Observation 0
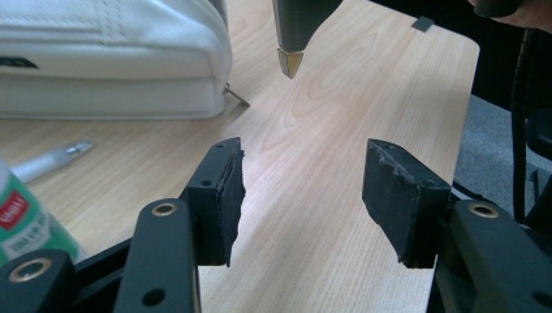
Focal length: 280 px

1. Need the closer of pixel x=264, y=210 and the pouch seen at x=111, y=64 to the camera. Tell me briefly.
The pouch seen at x=111, y=64.
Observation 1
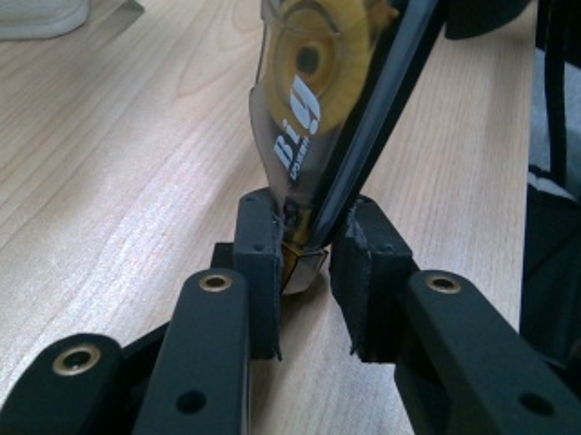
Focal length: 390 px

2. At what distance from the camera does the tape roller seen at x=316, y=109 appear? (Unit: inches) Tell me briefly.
Around 2.7in.
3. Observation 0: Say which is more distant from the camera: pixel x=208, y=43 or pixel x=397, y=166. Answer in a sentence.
Pixel x=208, y=43 is the farther one.
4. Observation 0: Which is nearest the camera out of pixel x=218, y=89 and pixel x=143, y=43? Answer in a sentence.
Pixel x=143, y=43 is the nearer one.
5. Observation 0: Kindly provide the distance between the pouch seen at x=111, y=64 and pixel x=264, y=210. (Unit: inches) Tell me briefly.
approx 4.4in
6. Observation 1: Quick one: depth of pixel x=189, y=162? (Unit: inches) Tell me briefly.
Around 4.8in.
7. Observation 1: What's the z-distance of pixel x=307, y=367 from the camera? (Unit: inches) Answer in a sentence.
The depth is 3.9in.
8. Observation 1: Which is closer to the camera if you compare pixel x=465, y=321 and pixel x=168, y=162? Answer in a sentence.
Pretty sure it's pixel x=465, y=321.
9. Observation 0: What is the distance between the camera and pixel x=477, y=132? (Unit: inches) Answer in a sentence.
The depth is 54.0in.
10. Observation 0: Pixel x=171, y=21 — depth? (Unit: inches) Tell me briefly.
Around 5.2in.
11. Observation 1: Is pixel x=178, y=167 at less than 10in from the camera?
Yes
